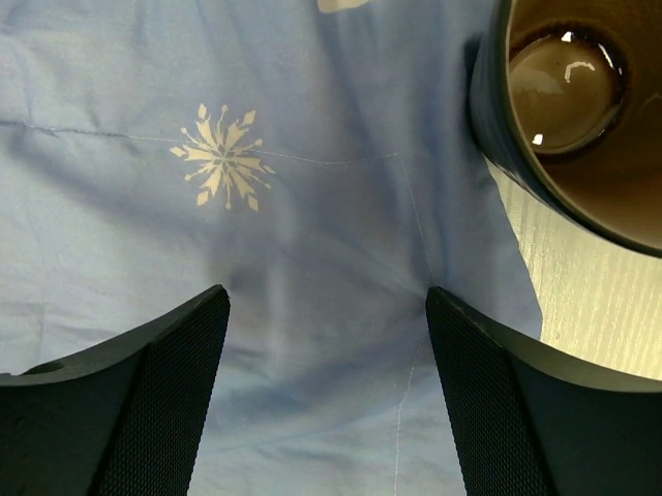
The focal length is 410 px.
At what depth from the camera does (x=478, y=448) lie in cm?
10.0

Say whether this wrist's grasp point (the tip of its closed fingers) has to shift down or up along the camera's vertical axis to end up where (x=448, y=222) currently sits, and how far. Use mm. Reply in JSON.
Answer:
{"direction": "up", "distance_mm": 27}

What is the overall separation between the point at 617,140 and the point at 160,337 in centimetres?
13.3

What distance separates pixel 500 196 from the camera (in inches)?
5.34

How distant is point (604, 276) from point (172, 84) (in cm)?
16.5

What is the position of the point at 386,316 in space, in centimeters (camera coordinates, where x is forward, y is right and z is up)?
(15.0, 2.0, -2.6)

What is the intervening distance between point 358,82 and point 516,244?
0.253 ft

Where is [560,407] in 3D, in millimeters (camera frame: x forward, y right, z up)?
(64, 36, -26)

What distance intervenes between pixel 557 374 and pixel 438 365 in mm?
67

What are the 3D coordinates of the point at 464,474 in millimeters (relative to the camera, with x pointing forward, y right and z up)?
(110, 36, -63)

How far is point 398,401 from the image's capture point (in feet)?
0.516

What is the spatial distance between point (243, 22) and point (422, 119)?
0.069 metres

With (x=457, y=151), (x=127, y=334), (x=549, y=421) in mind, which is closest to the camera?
(x=549, y=421)

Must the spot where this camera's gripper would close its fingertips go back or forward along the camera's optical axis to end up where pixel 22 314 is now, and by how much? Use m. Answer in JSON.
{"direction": "forward", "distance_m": 0.022}

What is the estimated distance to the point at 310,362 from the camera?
159mm

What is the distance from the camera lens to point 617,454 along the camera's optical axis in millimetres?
55

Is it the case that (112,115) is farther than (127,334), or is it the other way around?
(112,115)

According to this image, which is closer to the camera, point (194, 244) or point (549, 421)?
point (549, 421)

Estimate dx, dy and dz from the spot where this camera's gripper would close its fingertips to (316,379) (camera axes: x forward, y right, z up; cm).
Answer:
(1.1, -0.4, -3.4)

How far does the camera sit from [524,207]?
0.136 meters

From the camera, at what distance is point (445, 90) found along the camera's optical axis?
130mm

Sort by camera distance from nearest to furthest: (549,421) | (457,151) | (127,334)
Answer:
1. (549,421)
2. (127,334)
3. (457,151)

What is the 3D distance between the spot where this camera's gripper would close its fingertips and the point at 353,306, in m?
0.011

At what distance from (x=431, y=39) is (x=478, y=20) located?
0.048 ft

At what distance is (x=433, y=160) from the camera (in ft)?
0.445

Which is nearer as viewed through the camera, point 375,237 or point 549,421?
point 549,421

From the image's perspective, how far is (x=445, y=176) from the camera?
0.136m
